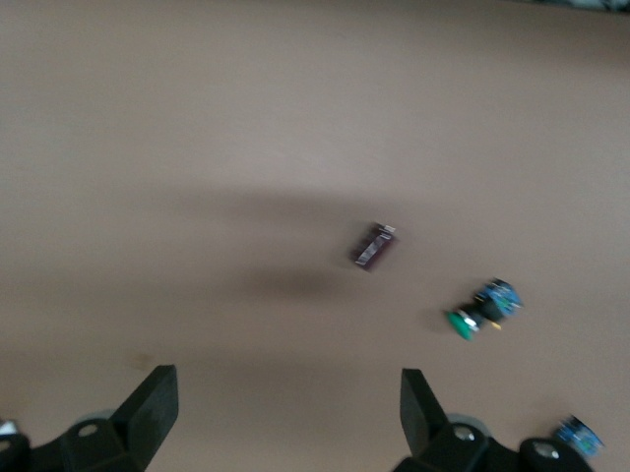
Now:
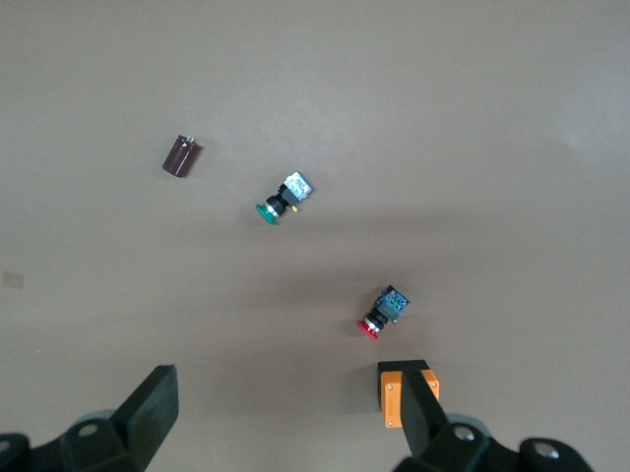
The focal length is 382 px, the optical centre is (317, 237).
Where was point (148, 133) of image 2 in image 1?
[335, 212]
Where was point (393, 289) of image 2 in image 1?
[583, 425]
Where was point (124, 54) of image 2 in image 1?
[326, 118]
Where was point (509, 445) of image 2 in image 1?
on the gripper
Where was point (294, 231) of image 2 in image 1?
[480, 344]
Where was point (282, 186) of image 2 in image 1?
[487, 297]
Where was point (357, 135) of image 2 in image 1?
[574, 246]
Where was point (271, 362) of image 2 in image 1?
out of view
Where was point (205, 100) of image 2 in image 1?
[410, 184]
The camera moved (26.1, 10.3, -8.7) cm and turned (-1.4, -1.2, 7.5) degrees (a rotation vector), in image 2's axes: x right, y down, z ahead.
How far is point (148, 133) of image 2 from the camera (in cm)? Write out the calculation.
In image 1: (335, 212)
Lens distortion: small
Without the rotation = (335, 212) rotated by (1.4, 1.2, -7.5) degrees = (339, 200)
Disparity in x = 339 − 148 = 191 px
Pixels from centre = 339 − 317 = 22 px
Depth = (focal length × move right − pixels from centre × move ahead) / disparity = (382 × 26.1 − 22 × (-8.7)) / 191 = (9970.2 − (-191.4)) / 191 = 10161.6 / 191 = 53.2 cm
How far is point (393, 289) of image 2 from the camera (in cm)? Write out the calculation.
In image 1: (583, 425)
Lens distortion: small
Without the rotation = (583, 425) rotated by (1.4, 1.2, -7.5) degrees = (614, 380)
Disparity in x = 614 − 393 = 221 px
Pixels from centre = 614 − 317 = 297 px
Depth = (focal length × move right − pixels from centre × move ahead) / disparity = (382 × 26.1 − 297 × (-8.7)) / 221 = (9970.2 − (-2583.9)) / 221 = 12554.1 / 221 = 56.8 cm
